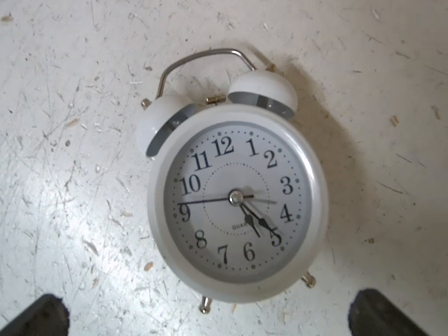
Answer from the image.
Operator: i need the depth for the round white clock
Robot: Roughly 5.4 in.
Operator: Looking down from my wrist, is the round white clock off to my left?
Robot: No.
